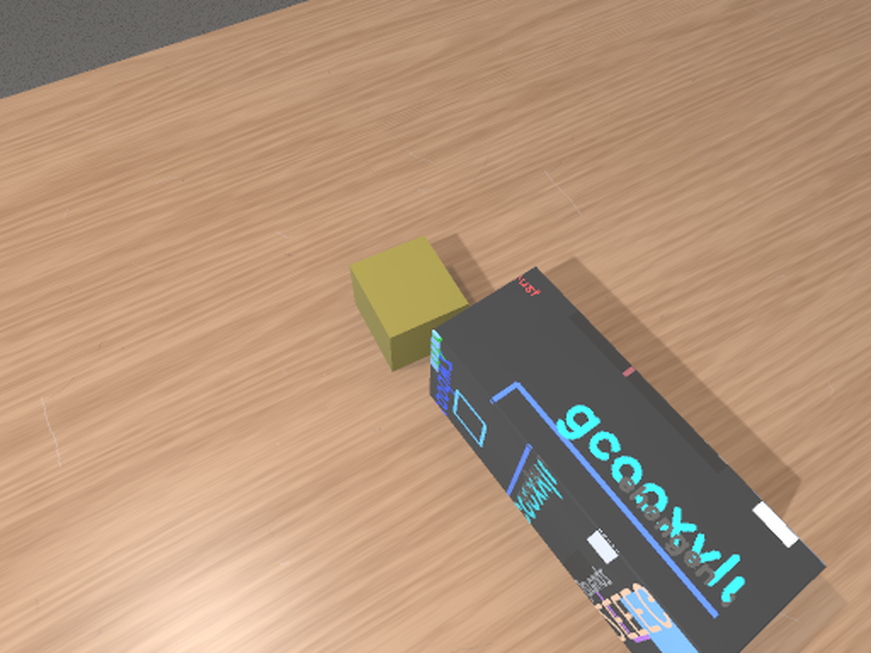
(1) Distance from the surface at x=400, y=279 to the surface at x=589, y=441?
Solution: 4.4in.
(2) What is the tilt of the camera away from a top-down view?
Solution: 30°.
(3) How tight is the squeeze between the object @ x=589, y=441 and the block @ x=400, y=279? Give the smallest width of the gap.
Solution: 0.5in.
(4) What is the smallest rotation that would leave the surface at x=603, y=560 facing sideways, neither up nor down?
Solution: 0°.
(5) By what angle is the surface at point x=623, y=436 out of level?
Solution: 0°.
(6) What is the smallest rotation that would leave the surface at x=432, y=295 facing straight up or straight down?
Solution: 0°.
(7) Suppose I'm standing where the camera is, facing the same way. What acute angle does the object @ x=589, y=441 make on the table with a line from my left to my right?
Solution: 54°.
